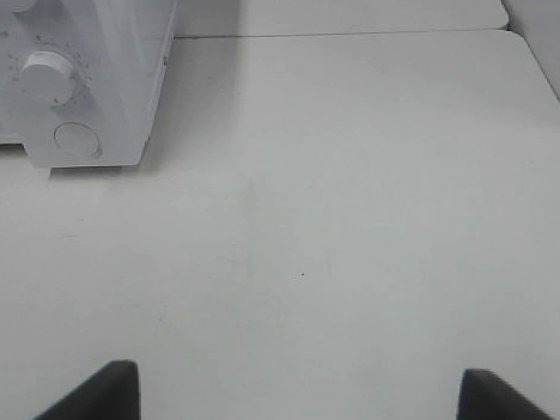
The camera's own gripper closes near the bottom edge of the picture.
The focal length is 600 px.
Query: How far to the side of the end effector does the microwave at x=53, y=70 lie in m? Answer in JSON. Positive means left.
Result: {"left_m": 0.17}
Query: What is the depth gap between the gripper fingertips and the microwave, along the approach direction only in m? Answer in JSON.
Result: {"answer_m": 0.34}
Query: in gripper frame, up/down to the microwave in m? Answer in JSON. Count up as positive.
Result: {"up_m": 0.04}
